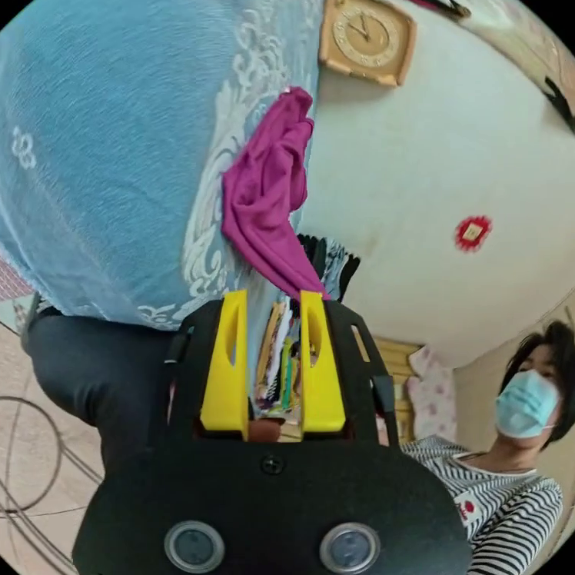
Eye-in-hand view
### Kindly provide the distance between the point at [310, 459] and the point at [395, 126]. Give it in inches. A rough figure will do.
Roughly 66 inches.

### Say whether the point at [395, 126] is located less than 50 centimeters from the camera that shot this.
No.

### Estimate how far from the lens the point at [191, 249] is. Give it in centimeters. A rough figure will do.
Roughly 19 centimeters.

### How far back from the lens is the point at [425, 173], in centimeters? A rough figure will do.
Roughly 128 centimeters.

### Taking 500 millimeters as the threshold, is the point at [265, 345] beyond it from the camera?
Yes.

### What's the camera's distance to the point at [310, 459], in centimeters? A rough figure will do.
Roughly 5 centimeters.

